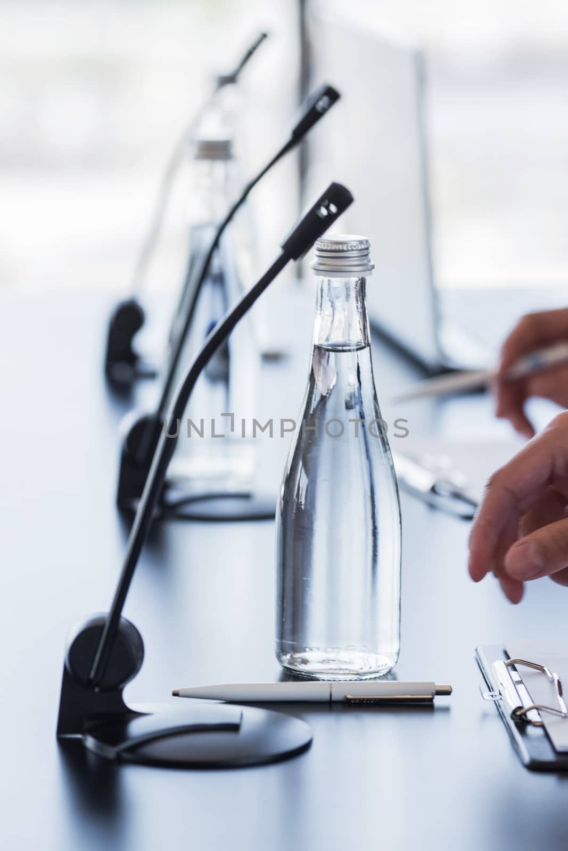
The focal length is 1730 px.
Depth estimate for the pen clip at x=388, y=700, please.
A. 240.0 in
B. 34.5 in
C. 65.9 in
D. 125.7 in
B. 34.5 in
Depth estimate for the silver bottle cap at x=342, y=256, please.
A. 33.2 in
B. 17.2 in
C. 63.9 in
A. 33.2 in
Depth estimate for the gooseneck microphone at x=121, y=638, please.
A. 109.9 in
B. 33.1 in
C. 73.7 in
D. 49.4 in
B. 33.1 in
